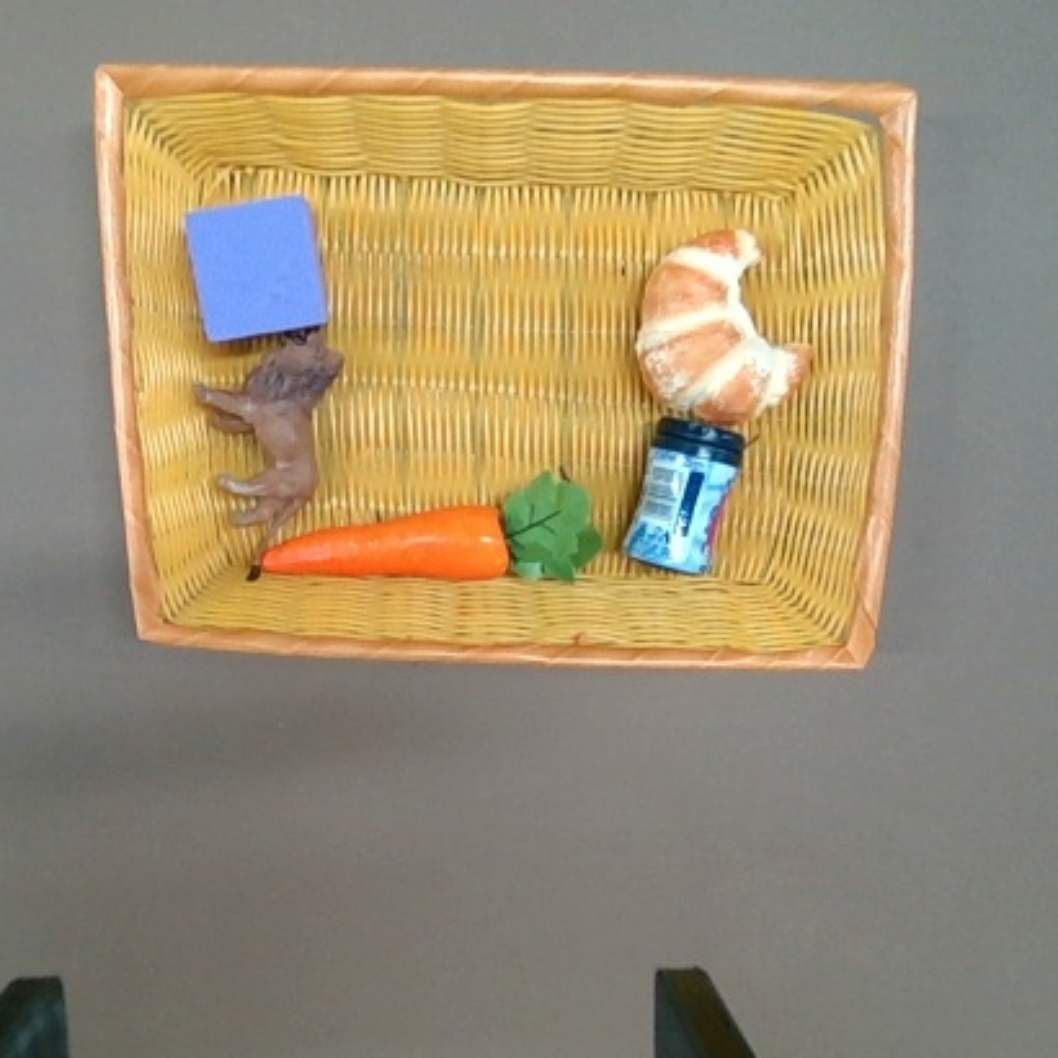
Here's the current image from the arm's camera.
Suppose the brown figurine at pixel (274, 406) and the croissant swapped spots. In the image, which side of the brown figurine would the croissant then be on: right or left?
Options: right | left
left
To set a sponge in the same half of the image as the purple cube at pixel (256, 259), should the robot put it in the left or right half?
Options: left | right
left
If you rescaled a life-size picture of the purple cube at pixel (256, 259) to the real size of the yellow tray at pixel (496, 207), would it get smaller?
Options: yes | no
no
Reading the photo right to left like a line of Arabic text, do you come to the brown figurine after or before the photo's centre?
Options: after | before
after
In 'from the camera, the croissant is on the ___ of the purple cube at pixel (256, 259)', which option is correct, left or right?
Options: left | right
right
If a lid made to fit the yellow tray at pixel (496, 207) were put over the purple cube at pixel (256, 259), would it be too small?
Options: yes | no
no
